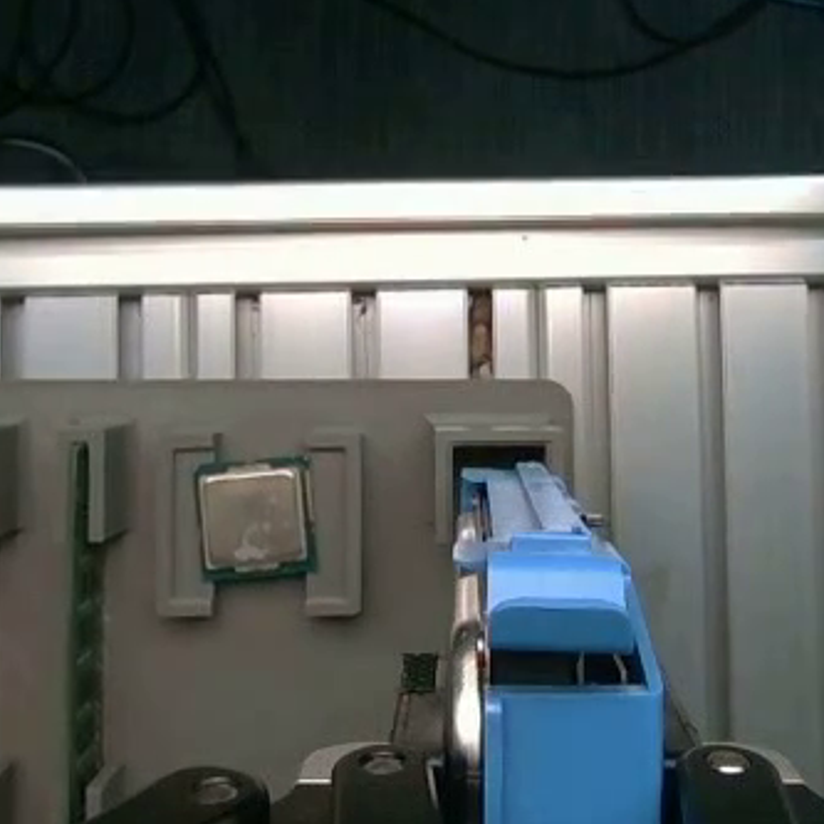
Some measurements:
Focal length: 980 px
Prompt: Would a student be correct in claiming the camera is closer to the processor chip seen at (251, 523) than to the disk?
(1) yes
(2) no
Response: (2) no

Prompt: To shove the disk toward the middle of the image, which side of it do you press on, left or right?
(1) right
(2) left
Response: (1) right

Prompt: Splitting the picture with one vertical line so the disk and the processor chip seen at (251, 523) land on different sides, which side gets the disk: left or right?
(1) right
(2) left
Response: (1) right

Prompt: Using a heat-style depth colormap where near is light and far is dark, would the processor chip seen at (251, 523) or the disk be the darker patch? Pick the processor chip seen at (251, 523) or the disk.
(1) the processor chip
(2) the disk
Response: (1) the processor chip

